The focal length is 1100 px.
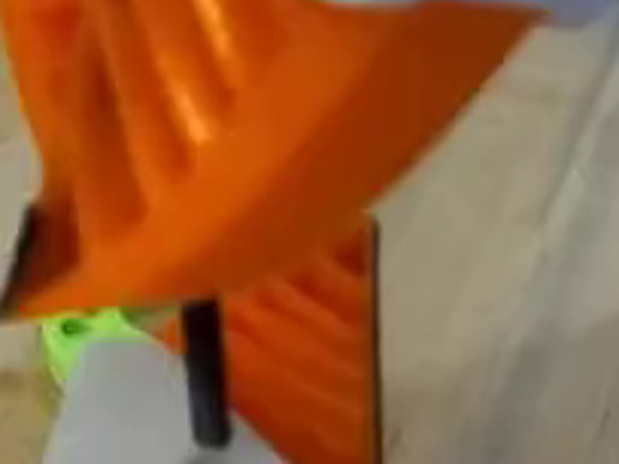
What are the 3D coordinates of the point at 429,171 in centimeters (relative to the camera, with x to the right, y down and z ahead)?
(5.3, -2.7, 48.4)

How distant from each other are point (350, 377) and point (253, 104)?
0.249 feet

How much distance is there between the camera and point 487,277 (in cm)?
43.2

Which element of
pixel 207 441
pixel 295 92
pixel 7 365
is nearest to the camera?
pixel 295 92

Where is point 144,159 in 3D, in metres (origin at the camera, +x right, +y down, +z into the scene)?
(-0.017, -0.008, 0.117)

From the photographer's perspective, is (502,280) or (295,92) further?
(502,280)

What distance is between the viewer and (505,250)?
1.457 feet

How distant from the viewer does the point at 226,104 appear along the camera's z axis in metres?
0.111

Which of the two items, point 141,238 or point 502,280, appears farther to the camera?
point 502,280

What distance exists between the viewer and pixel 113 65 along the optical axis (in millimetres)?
119

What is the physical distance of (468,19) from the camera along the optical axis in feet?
0.319

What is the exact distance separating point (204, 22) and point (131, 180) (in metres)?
0.021

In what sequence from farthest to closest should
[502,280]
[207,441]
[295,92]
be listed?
[502,280] → [207,441] → [295,92]

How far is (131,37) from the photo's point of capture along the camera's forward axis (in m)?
0.119

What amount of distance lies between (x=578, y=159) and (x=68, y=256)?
403 millimetres

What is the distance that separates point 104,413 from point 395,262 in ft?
0.894

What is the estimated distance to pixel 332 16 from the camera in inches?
3.80

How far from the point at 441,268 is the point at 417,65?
0.337m

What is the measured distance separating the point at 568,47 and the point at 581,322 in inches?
8.49

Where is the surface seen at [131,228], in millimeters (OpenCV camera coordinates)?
(-19, 0, 121)

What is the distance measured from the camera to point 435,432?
1.208 ft

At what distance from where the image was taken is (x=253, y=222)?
113mm
